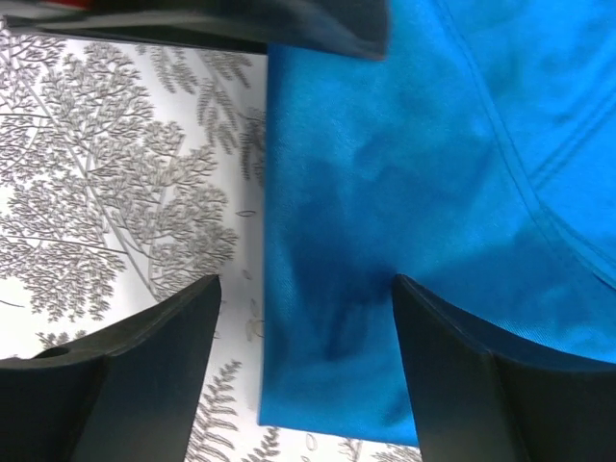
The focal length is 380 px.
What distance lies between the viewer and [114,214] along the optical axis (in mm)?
155

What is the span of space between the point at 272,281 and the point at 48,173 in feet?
0.336

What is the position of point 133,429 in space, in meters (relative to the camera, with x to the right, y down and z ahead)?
(-0.036, 0.040, 0.078)

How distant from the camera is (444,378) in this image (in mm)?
93

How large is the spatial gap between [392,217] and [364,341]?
0.169 ft

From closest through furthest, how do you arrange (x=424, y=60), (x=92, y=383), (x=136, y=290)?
(x=92, y=383) → (x=424, y=60) → (x=136, y=290)

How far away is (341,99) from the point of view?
0.141 m

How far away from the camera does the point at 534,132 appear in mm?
142

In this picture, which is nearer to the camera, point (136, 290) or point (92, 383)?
point (92, 383)

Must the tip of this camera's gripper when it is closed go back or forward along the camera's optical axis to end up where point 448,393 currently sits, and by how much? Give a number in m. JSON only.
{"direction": "back", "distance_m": 0.059}

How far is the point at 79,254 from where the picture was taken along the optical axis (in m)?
0.159

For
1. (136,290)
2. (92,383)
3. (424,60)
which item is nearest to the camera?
(92,383)

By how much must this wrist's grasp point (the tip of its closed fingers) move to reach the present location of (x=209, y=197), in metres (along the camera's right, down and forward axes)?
(-0.039, -0.034, 0.003)

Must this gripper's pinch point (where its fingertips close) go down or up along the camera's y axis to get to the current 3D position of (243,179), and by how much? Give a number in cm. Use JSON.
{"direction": "up", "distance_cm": 4.1}

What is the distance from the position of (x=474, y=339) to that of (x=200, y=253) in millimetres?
110

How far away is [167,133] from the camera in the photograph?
149mm

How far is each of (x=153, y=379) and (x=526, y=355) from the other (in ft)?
0.264

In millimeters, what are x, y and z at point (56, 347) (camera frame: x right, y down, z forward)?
(-54, 24, 80)

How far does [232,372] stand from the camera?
166 mm

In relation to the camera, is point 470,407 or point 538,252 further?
point 538,252

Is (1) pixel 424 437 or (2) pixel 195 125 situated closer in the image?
(1) pixel 424 437

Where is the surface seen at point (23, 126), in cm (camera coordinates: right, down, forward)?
(-11.5, -4.4, 15.0)

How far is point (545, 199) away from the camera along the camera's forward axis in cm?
14.7

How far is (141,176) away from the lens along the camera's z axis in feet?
0.499

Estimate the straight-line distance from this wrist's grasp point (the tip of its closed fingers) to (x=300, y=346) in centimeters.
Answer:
2.6

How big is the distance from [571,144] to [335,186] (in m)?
0.091

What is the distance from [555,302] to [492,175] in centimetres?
5.9
